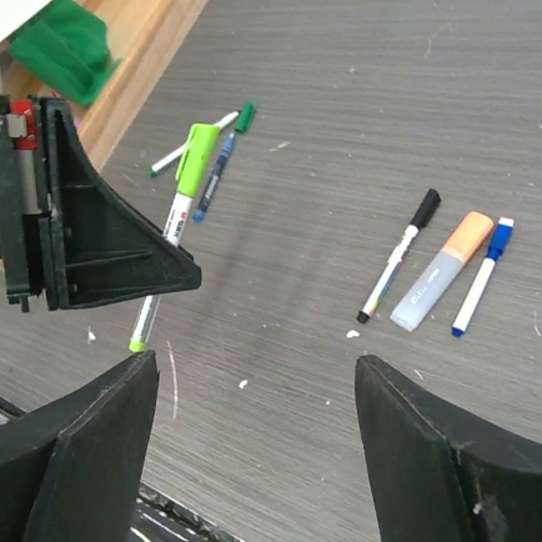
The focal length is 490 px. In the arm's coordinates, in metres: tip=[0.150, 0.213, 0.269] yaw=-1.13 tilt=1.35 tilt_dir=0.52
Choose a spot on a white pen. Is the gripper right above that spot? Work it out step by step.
White pen: at (502, 234)
Going straight down, the gripper lands at: (376, 473)
Offset right in the picture ≈ 0.124 m
Offset up in the picture ≈ 0.179 m
Picture right, in the arm's axes = (cos(yaw), sin(yaw)) = (cos(-1.13), sin(-1.13)) = (0.427, -0.904)
Picture up, in the arm's axes = (-sin(yaw), cos(yaw)) = (0.904, 0.427)
Move = offset right × picture right + offset up × picture up = 0.124 × (0.427, -0.904) + 0.179 × (0.904, 0.427) = (0.215, -0.036) m
Target = tip + move = (0.150, 0.213) + (0.215, -0.036) = (0.365, 0.177) m
Distance to move = √(0.215² + (-0.036)²) = 0.218 m
Lined up (within 0.02 m)? 0.218 ≥ 0.02, so no
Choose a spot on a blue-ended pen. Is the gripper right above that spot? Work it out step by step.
Blue-ended pen: at (222, 159)
Going straight down, the gripper lands at: (376, 473)
Offset right in the picture ≈ -0.135 m
Offset up in the picture ≈ 0.344 m
Picture right, in the arm's axes = (cos(yaw), sin(yaw)) = (cos(-1.13), sin(-1.13)) = (0.427, -0.904)
Picture up, in the arm's axes = (-sin(yaw), cos(yaw)) = (0.904, 0.427)
Move = offset right × picture right + offset up × picture up = -0.135 × (0.427, -0.904) + 0.344 × (0.904, 0.427) = (0.253, 0.269) m
Target = tip + move = (0.150, 0.213) + (0.253, 0.269) = (0.403, 0.482) m
Distance to move = √(0.253² + 0.269²) = 0.369 m
Lined up (within 0.02 m)? 0.369 ≥ 0.02, so no
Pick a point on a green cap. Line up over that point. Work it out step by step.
Green cap: at (202, 136)
Going straight down, the gripper lands at: (376, 473)
Offset right in the picture ≈ -0.045 m
Offset up in the picture ≈ 0.147 m
Picture right, in the arm's axes = (cos(yaw), sin(yaw)) = (cos(-1.13), sin(-1.13)) = (0.427, -0.904)
Picture up, in the arm's axes = (-sin(yaw), cos(yaw)) = (0.904, 0.427)
Move = offset right × picture right + offset up × picture up = -0.045 × (0.427, -0.904) + 0.147 × (0.904, 0.427) = (0.114, 0.103) m
Target = tip + move = (0.150, 0.213) + (0.114, 0.103) = (0.264, 0.316) m
Distance to move = √(0.114² + 0.103²) = 0.154 m
Lined up already (within 0.02 m)? 0.154 ≥ 0.02, so no
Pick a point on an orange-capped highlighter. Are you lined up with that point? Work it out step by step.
Orange-capped highlighter: at (463, 242)
Going straight down, the gripper lands at: (376, 473)
Offset right in the picture ≈ 0.093 m
Offset up in the picture ≈ 0.175 m
Picture right, in the arm's axes = (cos(yaw), sin(yaw)) = (cos(-1.13), sin(-1.13)) = (0.427, -0.904)
Picture up, in the arm's axes = (-sin(yaw), cos(yaw)) = (0.904, 0.427)
Move = offset right × picture right + offset up × picture up = 0.093 × (0.427, -0.904) + 0.175 × (0.904, 0.427) = (0.198, -0.009) m
Target = tip + move = (0.150, 0.213) + (0.198, -0.009) = (0.348, 0.204) m
Distance to move = √(0.198² + (-0.009)²) = 0.198 m
Lined up (within 0.02 m)? 0.198 ≥ 0.02, so no
